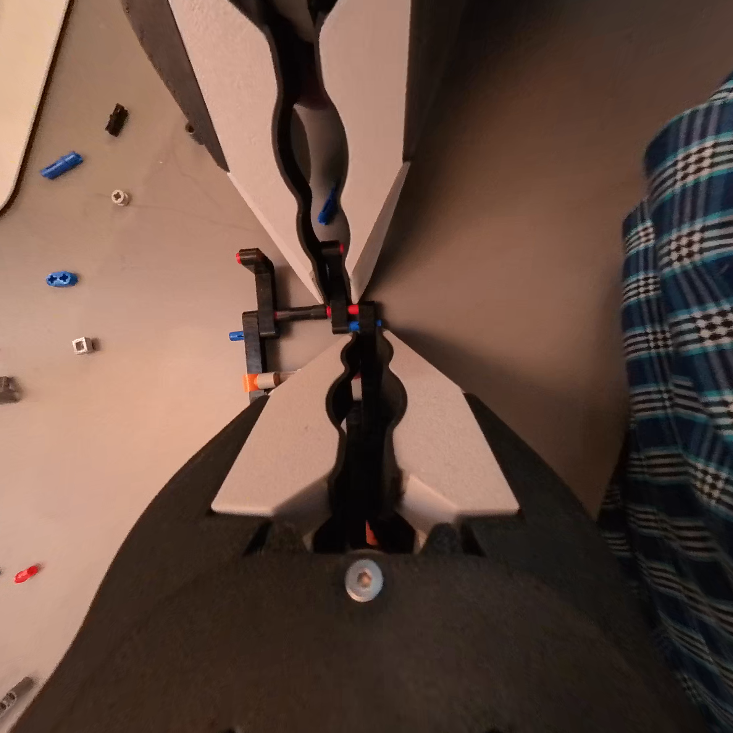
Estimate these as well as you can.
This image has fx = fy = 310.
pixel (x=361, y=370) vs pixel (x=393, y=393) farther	pixel (x=361, y=370)
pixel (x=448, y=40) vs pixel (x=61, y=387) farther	pixel (x=61, y=387)
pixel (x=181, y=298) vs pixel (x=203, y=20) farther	pixel (x=181, y=298)
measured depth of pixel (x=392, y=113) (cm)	9
